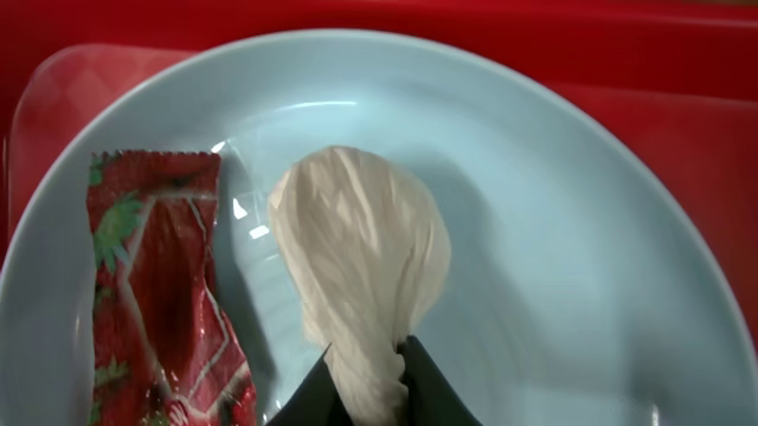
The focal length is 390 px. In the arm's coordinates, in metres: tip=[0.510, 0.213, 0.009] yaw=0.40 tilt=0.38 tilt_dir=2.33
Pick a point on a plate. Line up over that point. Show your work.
Plate: at (583, 331)
Spot straight below the gripper: (374, 353)
Gap right in the image ~ 0.050 m
Gap up in the image ~ 0.006 m
Image right, in the arm's axes = (cos(yaw), sin(yaw)) = (cos(0.40), sin(0.40)) = (0.921, 0.389)
Image up, in the arm's axes = (-sin(yaw), cos(yaw)) = (-0.389, 0.921)
Move = gap right * image right + gap up * image up = 0.050 * (0.921, 0.389) + 0.006 * (-0.389, 0.921) = (0.044, 0.025) m
Goal = tip + move = (0.510, 0.213) + (0.044, 0.025) = (0.554, 0.238) m
Distance to move = sqrt(0.044**2 + 0.025**2) = 0.051 m
Lined up before the move (within 0.02 m)? 0.051 >= 0.02, so no
